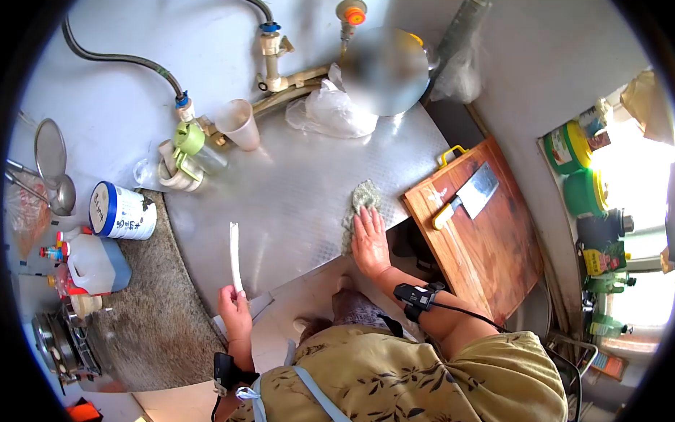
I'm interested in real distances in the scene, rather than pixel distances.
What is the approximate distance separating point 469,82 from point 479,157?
0.720 feet

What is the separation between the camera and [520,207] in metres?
0.55

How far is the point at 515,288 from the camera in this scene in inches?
20.85

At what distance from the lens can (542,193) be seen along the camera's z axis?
1.589ft

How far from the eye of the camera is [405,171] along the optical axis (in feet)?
1.80

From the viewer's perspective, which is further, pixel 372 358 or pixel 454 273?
pixel 454 273

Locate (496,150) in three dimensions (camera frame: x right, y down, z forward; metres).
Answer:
(0.505, -0.195, 0.561)

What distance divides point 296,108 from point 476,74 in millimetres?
500

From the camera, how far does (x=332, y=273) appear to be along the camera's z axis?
1233 millimetres

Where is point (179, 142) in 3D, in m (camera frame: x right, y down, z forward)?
(-0.320, -0.137, 0.352)

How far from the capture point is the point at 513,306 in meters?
0.53

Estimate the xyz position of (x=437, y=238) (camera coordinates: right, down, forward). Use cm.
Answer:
(24.6, 6.8, 50.9)

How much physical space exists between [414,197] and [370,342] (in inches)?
13.90

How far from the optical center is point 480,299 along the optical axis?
0.51m

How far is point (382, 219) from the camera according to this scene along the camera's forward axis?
1.696 ft

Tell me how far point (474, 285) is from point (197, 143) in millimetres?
766

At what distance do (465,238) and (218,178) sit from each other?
2.250 feet

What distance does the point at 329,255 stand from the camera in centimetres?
50.6

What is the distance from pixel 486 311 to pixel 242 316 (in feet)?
2.16

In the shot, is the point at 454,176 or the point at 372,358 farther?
the point at 454,176
